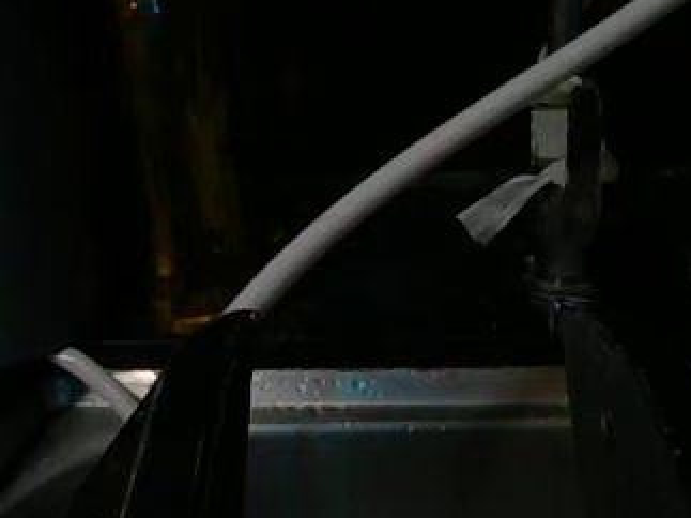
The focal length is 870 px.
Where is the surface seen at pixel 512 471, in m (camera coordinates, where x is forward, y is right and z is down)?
(0.389, 0.075, 0.095)

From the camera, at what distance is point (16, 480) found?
387 millimetres

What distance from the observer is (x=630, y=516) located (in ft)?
0.28

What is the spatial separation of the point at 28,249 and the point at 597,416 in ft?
1.22

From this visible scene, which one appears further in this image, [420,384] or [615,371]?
[420,384]

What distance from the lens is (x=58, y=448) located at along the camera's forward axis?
1.343ft

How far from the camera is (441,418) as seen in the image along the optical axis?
39.3 cm

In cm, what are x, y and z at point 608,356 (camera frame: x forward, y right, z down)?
(9.4, 2.9, 1.1)

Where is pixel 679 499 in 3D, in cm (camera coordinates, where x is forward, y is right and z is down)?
(7.4, 2.9, 2.1)

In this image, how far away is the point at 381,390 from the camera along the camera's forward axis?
1.321 feet

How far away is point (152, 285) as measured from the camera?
0.48 m

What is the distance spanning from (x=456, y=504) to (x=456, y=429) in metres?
0.03

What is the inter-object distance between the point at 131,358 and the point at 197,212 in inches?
3.29

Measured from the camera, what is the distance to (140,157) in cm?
44.4

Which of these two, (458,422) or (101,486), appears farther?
(458,422)

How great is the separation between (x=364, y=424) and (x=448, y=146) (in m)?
0.15

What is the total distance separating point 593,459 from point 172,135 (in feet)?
1.23

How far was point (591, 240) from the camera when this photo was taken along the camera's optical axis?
460 millimetres

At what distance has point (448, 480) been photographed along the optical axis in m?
0.39

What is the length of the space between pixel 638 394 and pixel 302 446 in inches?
12.68

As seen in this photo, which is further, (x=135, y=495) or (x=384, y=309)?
(x=384, y=309)
